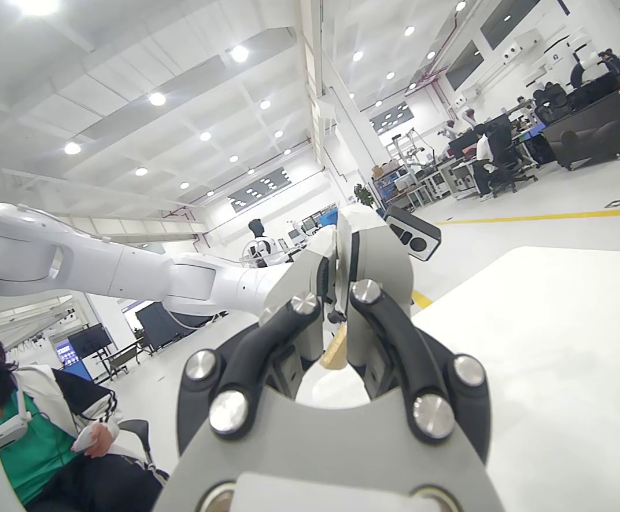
<question>Please tell me the depth of pixel <130, 267> as seen from the camera.</question>
<answer>52 cm</answer>
<question>Measure pixel <248, 21> to pixel <306, 169>, straight line.</question>
<answer>391 cm</answer>
<question>Pixel <130, 267> from pixel <597, 102>, distance?</question>
<answer>444 cm</answer>
<question>Which of pixel <498, 351> and pixel <380, 2> is at the greater distance from the camera?</question>
<answer>pixel <380, 2></answer>
<question>Which one is more in the foreground, pixel <239, 177> or pixel <248, 21>?</question>
<answer>pixel <248, 21></answer>
<question>What's the camera's distance to pixel <597, 102>?</question>
<answer>257 cm</answer>
<question>How far into the scene is pixel <306, 169>, counting from the camera?</question>
<answer>664 cm</answer>
